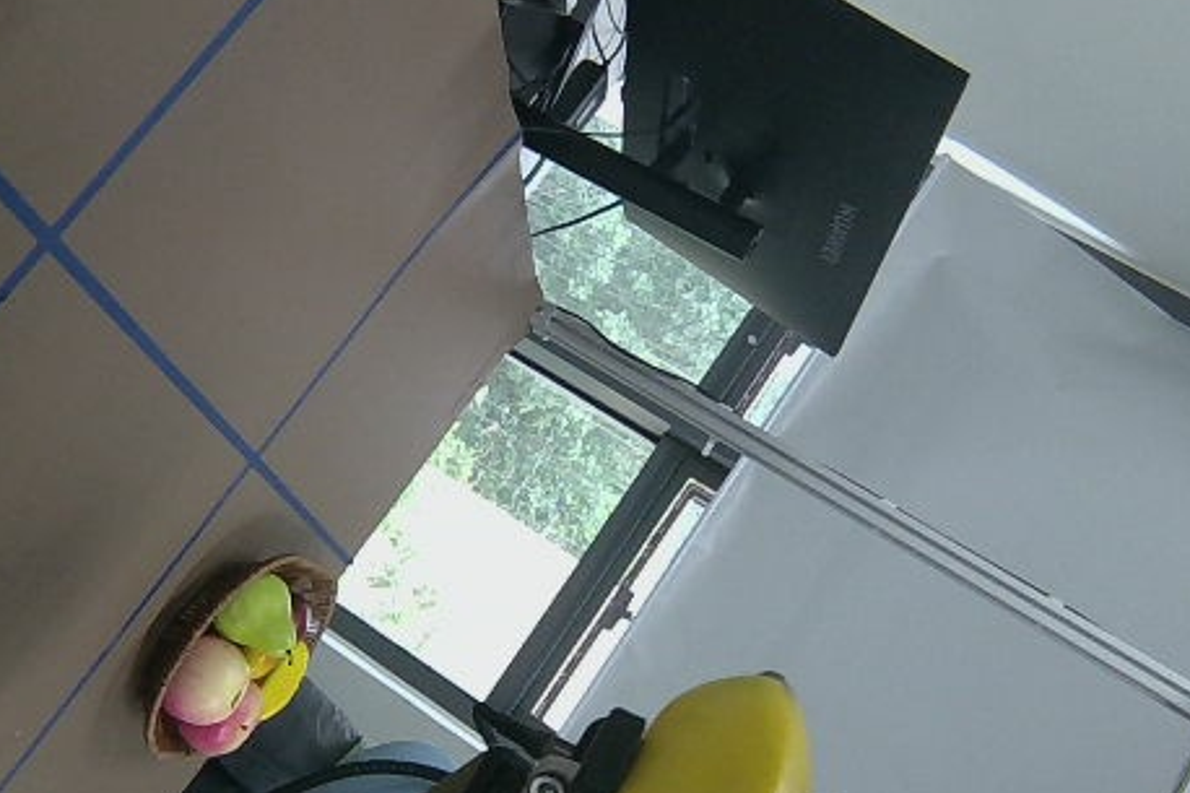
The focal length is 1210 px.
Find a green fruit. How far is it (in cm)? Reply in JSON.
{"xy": [258, 620], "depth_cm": 110.3}
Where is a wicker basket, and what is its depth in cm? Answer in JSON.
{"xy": [310, 581], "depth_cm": 126.7}
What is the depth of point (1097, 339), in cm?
279.8
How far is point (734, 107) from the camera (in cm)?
116.5
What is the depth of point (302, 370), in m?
1.04
